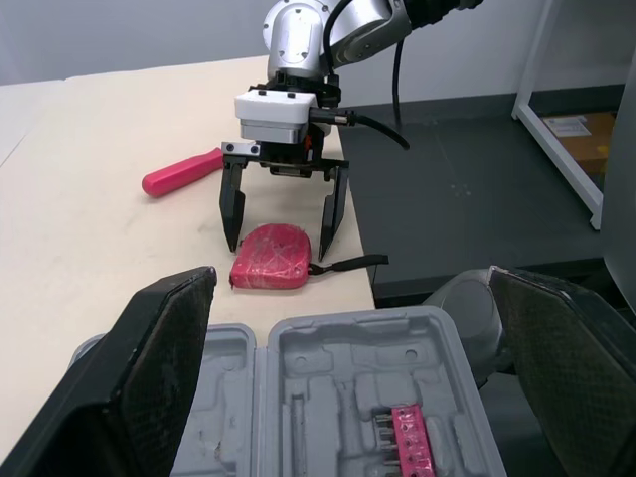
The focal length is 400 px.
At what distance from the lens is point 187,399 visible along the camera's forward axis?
78mm

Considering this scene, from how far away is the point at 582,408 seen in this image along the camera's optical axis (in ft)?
0.220

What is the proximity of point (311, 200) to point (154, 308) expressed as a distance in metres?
0.303

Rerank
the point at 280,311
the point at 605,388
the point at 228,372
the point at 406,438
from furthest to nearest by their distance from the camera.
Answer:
the point at 280,311 → the point at 228,372 → the point at 406,438 → the point at 605,388

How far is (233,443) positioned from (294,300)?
0.356ft

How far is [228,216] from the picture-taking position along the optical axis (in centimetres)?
31.0

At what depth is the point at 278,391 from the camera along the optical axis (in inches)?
8.94

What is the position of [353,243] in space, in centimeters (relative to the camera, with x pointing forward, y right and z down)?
(32.8, 3.0, 0.4)

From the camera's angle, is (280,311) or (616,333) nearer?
(616,333)

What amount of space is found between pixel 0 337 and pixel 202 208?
0.594 feet

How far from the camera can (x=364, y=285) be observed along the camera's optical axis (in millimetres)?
300

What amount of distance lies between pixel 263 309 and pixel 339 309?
5.6cm

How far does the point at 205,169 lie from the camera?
404 millimetres

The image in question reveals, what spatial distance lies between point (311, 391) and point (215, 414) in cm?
5.9

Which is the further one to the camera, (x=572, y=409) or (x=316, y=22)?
(x=316, y=22)

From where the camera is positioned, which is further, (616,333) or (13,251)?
(13,251)

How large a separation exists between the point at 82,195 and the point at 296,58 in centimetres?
26.4

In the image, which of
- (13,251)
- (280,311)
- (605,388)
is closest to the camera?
(605,388)

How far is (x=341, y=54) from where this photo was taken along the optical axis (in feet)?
1.028

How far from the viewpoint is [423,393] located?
0.759 feet

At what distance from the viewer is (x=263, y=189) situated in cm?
38.5

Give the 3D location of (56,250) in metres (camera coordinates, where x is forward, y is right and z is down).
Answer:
(0.349, -0.231, 0.010)

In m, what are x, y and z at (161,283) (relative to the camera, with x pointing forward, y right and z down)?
(0.083, -0.033, 0.009)
